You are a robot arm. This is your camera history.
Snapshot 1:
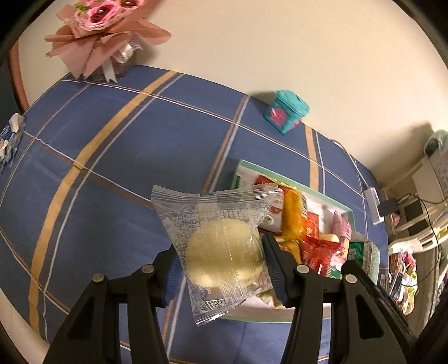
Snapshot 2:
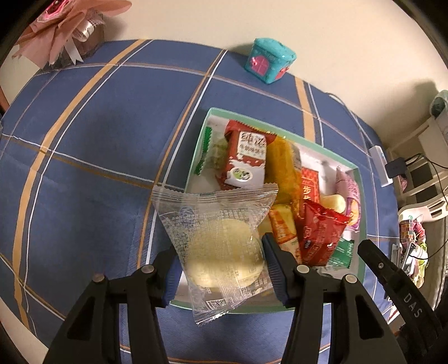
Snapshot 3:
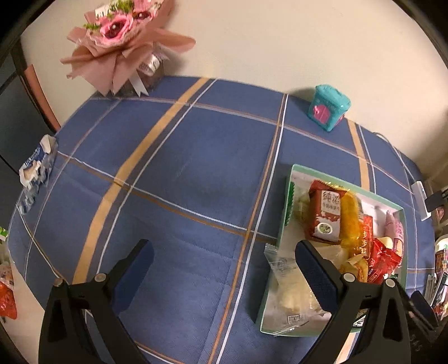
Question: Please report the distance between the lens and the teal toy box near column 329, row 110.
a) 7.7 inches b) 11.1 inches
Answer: b)

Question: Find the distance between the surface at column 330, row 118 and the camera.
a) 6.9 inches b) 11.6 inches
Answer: b)

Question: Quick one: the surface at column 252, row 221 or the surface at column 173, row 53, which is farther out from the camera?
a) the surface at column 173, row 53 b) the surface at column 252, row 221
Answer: a)

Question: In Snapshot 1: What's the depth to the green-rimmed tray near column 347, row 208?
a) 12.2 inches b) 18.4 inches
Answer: a)

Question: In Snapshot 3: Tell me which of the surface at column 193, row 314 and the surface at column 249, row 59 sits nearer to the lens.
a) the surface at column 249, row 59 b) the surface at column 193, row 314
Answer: b)

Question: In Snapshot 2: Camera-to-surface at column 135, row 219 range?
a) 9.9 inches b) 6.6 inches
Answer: b)

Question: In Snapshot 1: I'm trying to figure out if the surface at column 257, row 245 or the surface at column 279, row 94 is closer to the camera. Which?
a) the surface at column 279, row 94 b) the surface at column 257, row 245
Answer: b)

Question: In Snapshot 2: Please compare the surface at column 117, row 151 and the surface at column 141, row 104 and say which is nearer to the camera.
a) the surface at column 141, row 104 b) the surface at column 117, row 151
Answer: b)

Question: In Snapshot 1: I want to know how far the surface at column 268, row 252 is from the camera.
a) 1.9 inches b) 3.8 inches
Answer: b)

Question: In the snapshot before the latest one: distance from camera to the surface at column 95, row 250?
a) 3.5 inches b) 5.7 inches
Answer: b)

